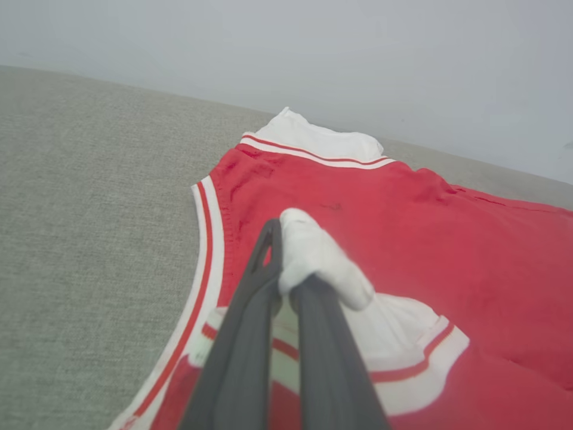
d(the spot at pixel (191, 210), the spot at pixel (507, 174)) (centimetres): 44.4
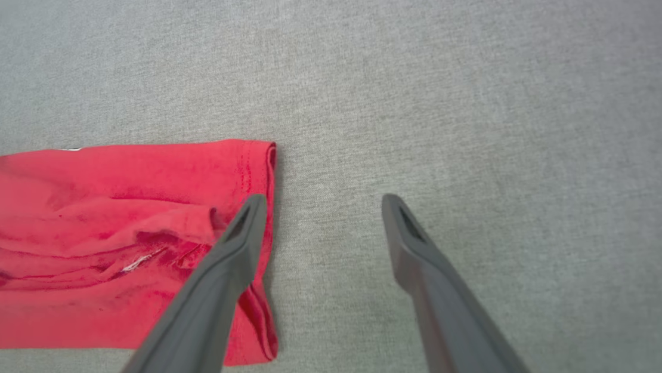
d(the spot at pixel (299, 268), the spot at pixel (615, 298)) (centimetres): 15.7
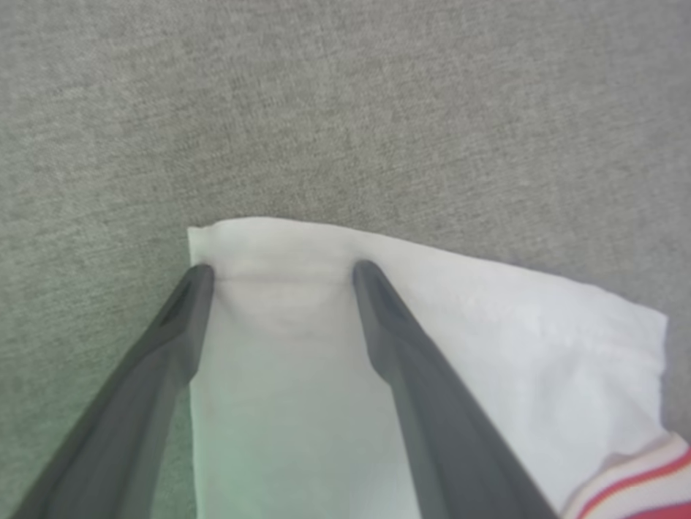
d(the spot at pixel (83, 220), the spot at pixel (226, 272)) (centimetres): 4.1
